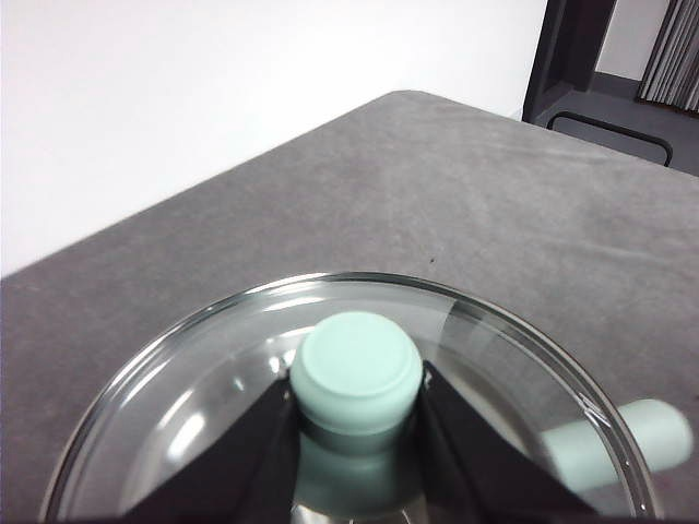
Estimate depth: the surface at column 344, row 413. Looking through the camera, the surface at column 344, row 413 is about 10.1cm away.
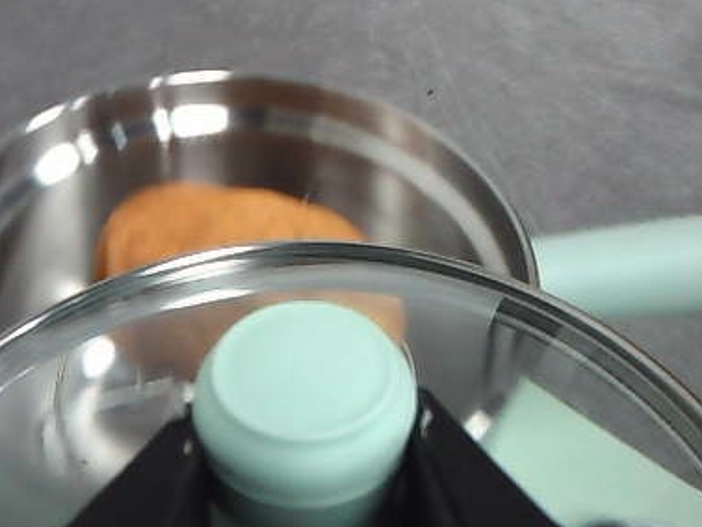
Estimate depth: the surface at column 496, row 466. Looking through the camera, the surface at column 496, row 466 is about 9.9cm away.
